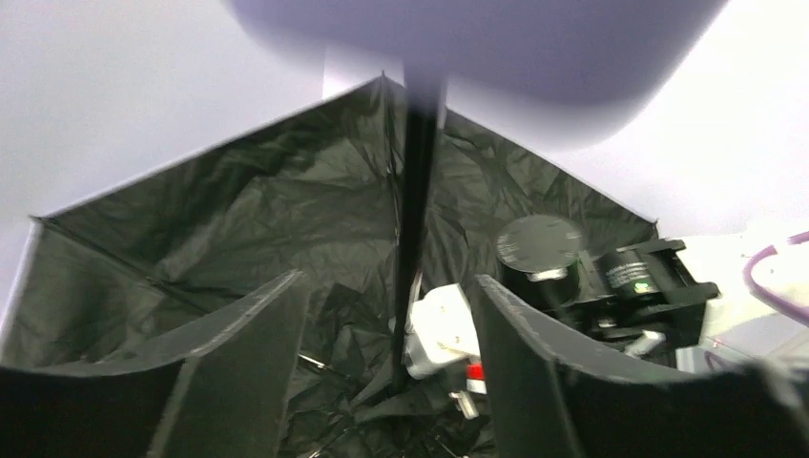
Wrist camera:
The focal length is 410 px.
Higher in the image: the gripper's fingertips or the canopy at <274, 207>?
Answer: In the image, the canopy at <274, 207> appears higher than the gripper's fingertips.
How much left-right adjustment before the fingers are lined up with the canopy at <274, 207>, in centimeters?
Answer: 17.1 cm to the left.
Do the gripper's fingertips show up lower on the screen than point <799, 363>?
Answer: No.
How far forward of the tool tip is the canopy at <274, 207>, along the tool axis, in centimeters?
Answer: Close to 29.6 cm.
